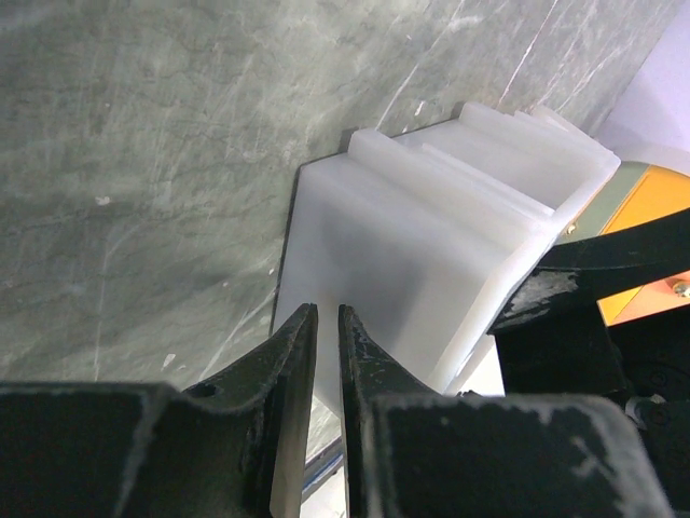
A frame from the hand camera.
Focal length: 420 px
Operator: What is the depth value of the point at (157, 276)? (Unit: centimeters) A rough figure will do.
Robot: approximately 12 cm
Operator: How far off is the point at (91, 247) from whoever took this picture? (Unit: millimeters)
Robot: approximately 100 mm
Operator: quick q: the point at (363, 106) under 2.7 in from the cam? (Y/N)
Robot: N
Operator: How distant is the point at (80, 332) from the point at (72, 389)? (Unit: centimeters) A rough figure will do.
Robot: approximately 9 cm
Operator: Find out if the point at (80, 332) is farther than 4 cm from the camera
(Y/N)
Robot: Y
